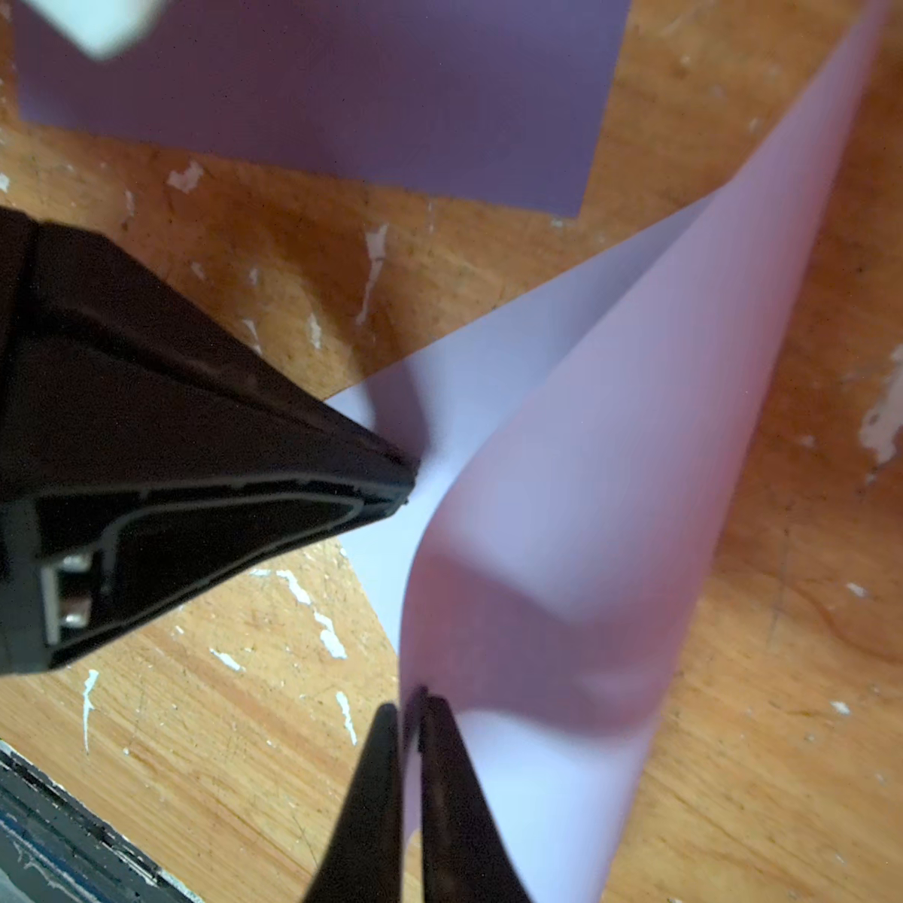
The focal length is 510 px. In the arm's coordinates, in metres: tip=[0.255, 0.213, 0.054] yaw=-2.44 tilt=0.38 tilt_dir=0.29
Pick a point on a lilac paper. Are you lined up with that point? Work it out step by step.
Lilac paper: pixel (428, 95)
Spot straight below the gripper: (470, 597)
Gap right in the picture ≈ -0.013 m
Gap up in the picture ≈ 0.108 m
Picture right, in the arm's axes = (cos(yaw), sin(yaw)) = (cos(-2.44), sin(-2.44)) = (-0.764, -0.645)
Picture up, in the arm's axes = (-sin(yaw), cos(yaw)) = (0.645, -0.764)
Move = gap right * picture right + gap up * picture up = -0.013 * (-0.764, -0.645) + 0.108 * (0.645, -0.764) = (0.080, -0.074) m
Target = tip + move = (0.255, 0.213) + (0.080, -0.074) = (0.335, 0.139) m
Length of the move = sqrt(0.080^2 + (-0.074)^2) = 0.109 m
Lined up (within 0.02 m)? 0.109 >= 0.02, so no
